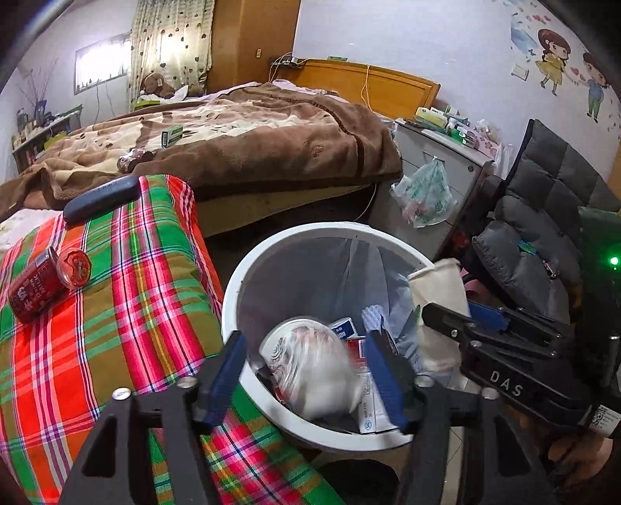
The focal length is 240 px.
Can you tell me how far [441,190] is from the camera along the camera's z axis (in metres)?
0.741

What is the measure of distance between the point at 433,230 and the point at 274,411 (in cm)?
95.5

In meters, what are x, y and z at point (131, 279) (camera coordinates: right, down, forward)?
(-0.170, 0.007, 0.184)

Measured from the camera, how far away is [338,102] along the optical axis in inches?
35.48

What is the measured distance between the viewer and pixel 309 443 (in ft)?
0.421

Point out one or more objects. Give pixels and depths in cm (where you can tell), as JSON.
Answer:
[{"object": "dark blue case", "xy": [101, 198]}, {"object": "brown blanket", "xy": [252, 143], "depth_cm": 58.2}, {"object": "plain white paper cup", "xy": [438, 295], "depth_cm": 16.4}, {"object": "red can", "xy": [35, 287]}, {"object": "white trash bin", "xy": [248, 267], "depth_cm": 21.2}, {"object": "dark padded chair", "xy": [543, 232]}]

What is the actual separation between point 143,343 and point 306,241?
0.195 m

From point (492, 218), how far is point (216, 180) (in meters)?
0.880

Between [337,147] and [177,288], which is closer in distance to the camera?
[177,288]

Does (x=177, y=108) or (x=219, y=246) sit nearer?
(x=219, y=246)

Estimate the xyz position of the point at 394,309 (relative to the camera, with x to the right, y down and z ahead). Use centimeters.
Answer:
(11.6, 5.0, 30.2)

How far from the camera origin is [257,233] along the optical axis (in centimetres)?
91.5

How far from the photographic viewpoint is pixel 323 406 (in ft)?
0.496

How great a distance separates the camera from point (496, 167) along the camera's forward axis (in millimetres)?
706

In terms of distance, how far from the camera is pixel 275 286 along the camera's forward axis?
253mm

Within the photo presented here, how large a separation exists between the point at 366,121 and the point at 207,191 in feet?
2.405

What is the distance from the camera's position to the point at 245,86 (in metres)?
1.410

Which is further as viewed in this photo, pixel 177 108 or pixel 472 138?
pixel 177 108
